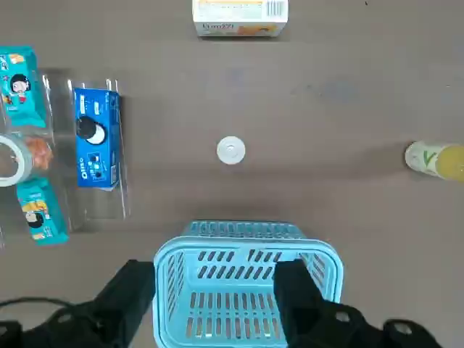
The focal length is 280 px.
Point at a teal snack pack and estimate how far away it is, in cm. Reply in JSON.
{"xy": [22, 92], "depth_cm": 43.6}
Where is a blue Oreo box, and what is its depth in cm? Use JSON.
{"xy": [97, 105], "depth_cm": 48.5}
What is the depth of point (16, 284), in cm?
63.9
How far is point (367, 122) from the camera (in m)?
0.595
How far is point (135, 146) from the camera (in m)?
0.586
